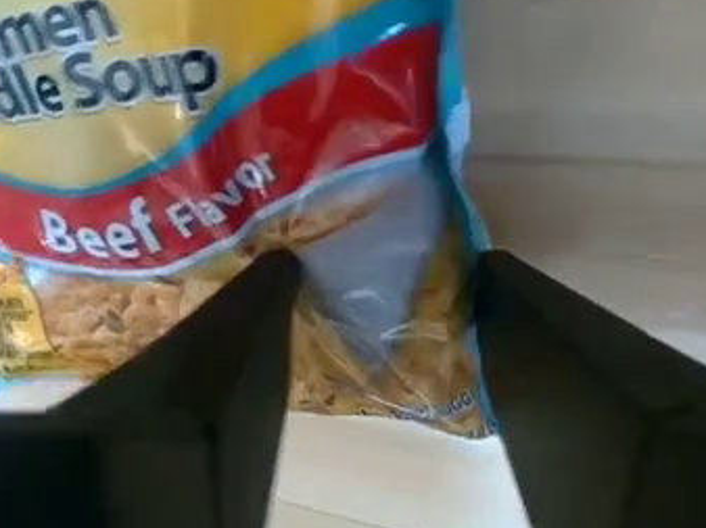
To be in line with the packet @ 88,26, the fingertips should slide 1.7 inches left.
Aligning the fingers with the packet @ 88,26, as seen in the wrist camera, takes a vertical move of 1.6 inches up.
